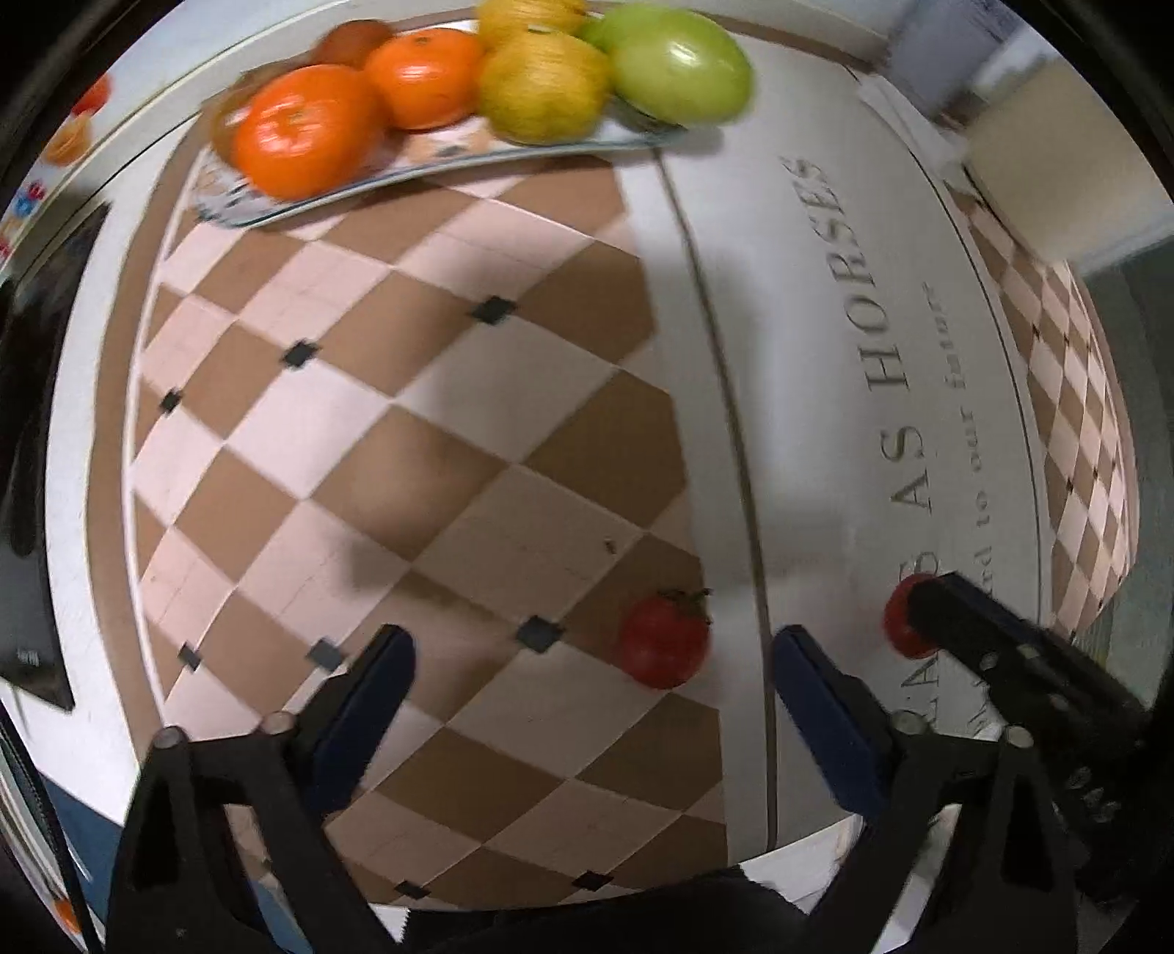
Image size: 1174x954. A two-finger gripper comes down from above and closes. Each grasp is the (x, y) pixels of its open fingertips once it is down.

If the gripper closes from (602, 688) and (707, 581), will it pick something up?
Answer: Yes

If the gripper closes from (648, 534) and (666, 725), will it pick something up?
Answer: Yes

